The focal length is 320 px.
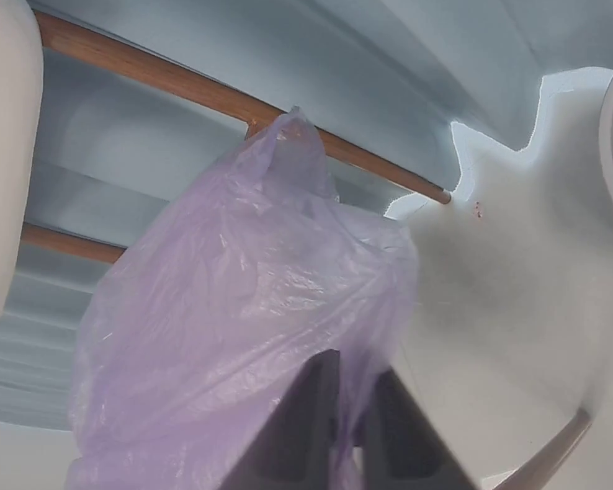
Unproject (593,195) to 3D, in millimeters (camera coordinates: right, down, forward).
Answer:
(405, -55, 349)

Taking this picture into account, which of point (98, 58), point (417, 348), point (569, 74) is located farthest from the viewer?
point (417, 348)

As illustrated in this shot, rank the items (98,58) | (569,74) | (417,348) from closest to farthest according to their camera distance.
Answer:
(98,58) → (569,74) → (417,348)

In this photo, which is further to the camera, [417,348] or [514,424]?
[417,348]

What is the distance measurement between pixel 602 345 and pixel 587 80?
388mm

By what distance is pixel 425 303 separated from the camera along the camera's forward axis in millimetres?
557

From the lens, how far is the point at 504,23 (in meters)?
0.28

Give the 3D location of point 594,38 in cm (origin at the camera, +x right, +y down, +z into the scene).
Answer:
(35.3, -24.1, 24.7)

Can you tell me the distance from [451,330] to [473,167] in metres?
0.29

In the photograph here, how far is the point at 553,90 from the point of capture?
0.39 meters

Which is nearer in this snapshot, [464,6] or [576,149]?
[464,6]

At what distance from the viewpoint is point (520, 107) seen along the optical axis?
0.36 m

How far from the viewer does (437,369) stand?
0.51 meters

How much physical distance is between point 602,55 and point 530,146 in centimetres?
18.7

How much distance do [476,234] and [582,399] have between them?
300 mm

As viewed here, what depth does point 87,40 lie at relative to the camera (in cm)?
19.4

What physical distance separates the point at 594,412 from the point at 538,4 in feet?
1.71

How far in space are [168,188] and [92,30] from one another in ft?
0.68

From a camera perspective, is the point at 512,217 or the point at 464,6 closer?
the point at 464,6

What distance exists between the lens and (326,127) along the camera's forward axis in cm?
31.2

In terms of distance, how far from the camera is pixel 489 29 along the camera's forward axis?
10.78 inches

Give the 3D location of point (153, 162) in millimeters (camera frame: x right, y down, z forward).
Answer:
(-188, -95, 367)

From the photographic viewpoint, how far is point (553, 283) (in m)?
0.38
